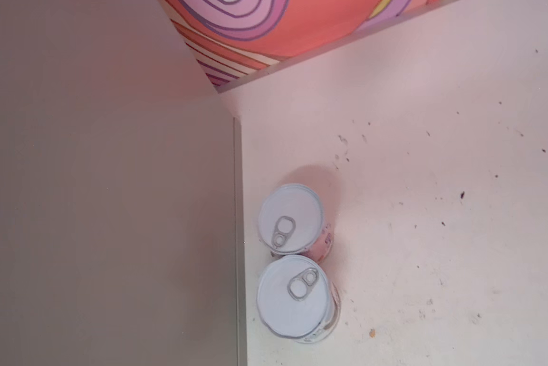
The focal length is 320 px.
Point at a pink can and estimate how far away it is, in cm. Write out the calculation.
Location: (293, 228)
Edges: (291, 254), (303, 185)
Span in pixels = √((303 - 291)² + (254 - 185)²) = 70 px
Actual span ≈ 7.2 cm
Distance = focal length · actual span / span in pixels = 320 · 7.2 / 70 = 32.9 cm
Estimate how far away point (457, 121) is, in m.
0.377
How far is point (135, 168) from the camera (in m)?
0.248
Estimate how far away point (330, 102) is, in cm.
45.3
